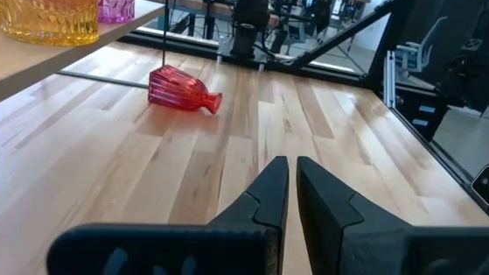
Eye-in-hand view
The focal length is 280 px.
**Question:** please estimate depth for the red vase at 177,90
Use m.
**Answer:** 0.446

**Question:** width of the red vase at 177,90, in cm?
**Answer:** 5.8

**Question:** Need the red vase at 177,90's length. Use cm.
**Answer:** 11.5

